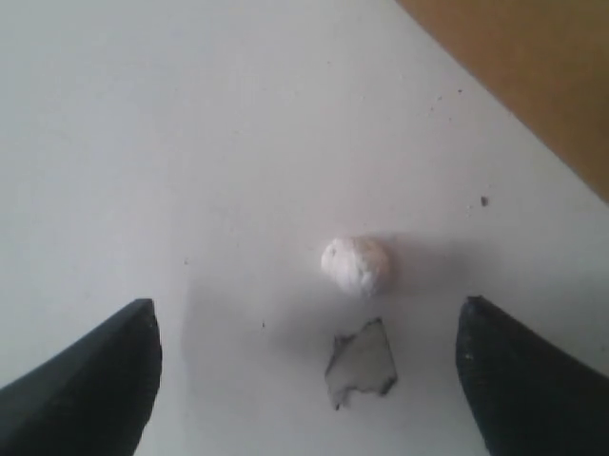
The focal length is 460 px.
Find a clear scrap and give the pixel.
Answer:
(362, 366)

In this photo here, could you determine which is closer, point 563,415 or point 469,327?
point 563,415

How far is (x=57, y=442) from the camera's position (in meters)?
0.072

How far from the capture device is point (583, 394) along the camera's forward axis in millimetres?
74

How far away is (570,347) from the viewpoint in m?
0.157

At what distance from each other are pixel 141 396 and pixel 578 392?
88mm

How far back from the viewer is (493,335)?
0.099 m

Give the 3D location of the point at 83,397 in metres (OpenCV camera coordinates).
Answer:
(-0.037, 0.033, 0.081)

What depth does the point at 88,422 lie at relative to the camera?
0.083 metres

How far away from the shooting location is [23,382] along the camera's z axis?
0.080 metres

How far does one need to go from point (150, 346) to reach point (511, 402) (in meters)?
0.080

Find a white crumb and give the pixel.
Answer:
(355, 266)

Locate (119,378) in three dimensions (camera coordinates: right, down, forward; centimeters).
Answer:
(-3.7, 3.5, 9.5)

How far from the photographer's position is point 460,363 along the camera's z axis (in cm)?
11.8

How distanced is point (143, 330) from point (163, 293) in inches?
1.17

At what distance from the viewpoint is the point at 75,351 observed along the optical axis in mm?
90
